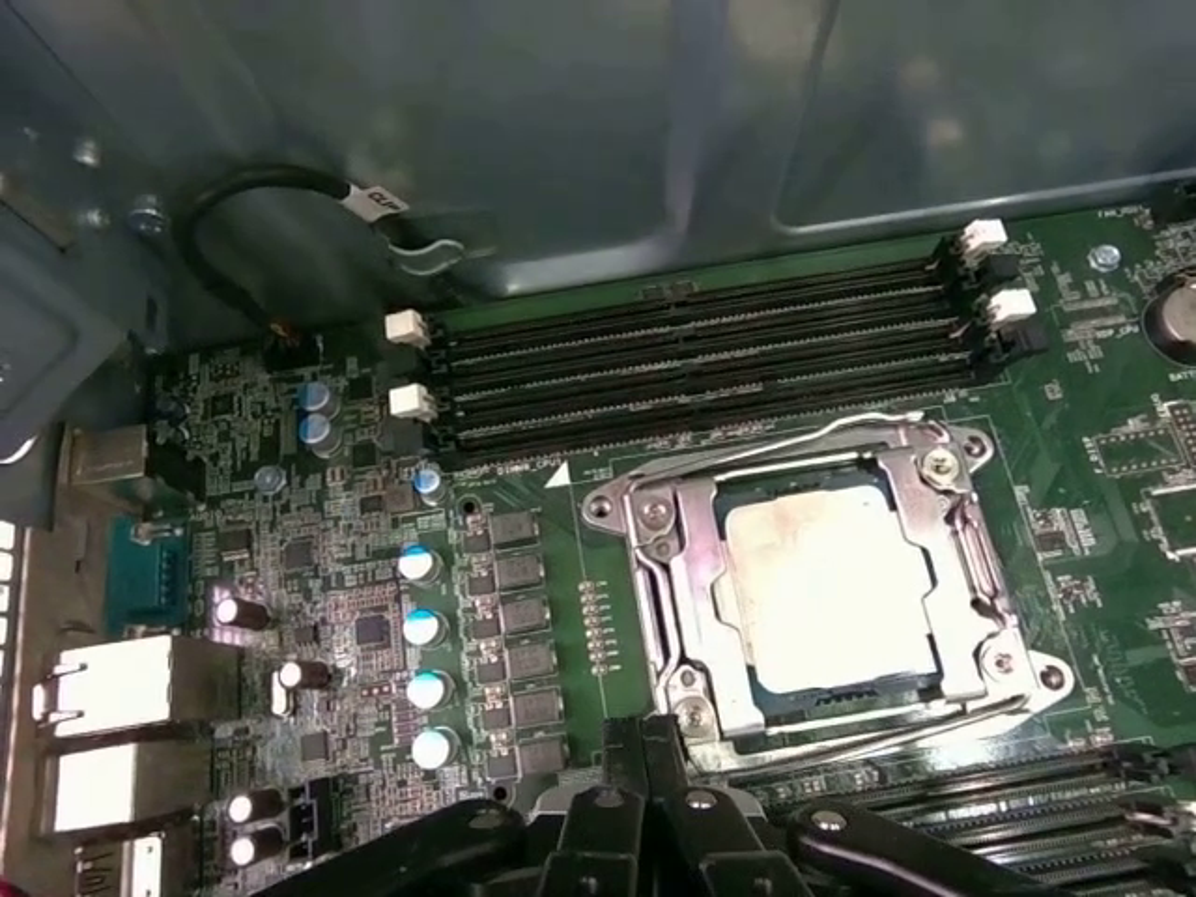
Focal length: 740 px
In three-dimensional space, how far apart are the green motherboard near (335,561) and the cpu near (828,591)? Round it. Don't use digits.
Twelve centimetres.
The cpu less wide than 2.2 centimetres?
No.
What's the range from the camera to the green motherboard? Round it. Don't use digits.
Eighteen centimetres.
